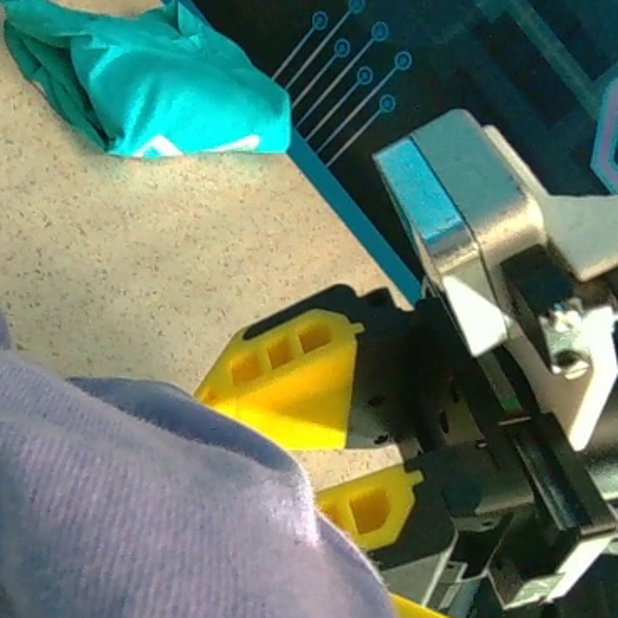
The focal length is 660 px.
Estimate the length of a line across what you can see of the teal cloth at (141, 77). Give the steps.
Actual span ≈ 23.3 cm
Edge pixels: (19, 64), (286, 94)
Span in the image = √((286 − 19)² + (94 − 64)²) = 269 px
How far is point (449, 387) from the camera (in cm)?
18.4
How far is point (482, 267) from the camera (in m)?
0.128
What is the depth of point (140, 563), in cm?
6.4
